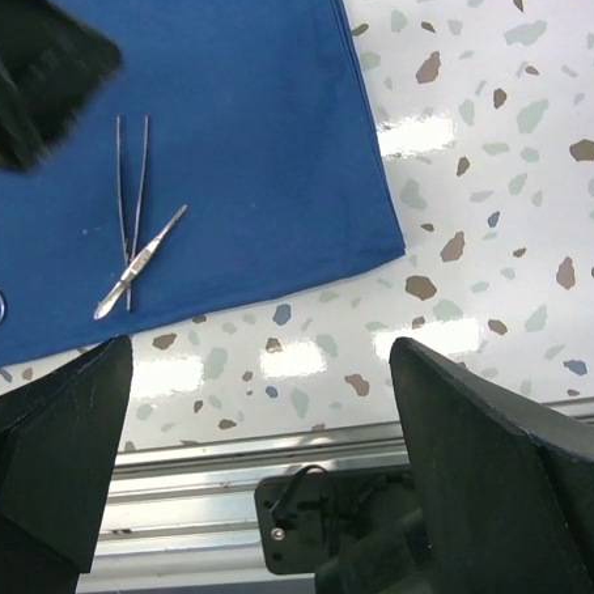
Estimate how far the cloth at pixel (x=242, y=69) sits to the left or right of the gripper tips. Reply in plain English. I need to move sideways to line up with the cloth, and the move is 1.5 cm to the left.
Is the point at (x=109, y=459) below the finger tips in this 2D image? Yes.
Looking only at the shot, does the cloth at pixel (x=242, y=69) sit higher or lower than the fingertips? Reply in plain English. The cloth at pixel (x=242, y=69) is higher in the shot.
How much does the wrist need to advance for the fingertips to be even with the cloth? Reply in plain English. The axial distance from the jaws to the cloth is 25.3 cm.
